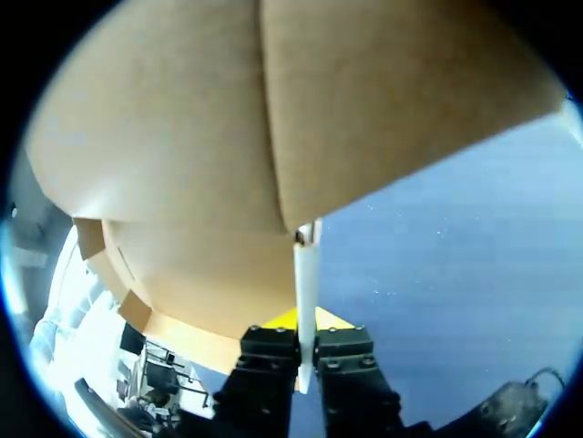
Along the camera's viewing axis, the point at x=312, y=391 is 16.6 cm out.
The point at x=261, y=309 is at a depth of 12.3 cm.
The point at x=363, y=318 lies at roughly 19.5 cm from the camera.
Measured in 3D, the distance from the point at x=242, y=280 to the point at x=261, y=309 is 2.9 cm.
